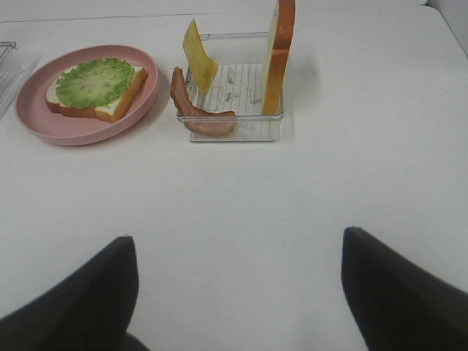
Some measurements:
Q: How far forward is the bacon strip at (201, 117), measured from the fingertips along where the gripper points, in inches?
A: 13 in
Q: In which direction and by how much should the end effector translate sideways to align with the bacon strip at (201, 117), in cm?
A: 3 cm to the left
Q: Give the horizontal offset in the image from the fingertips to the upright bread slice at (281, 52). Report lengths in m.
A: 0.06 m to the right
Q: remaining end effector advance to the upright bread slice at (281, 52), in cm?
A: 34 cm
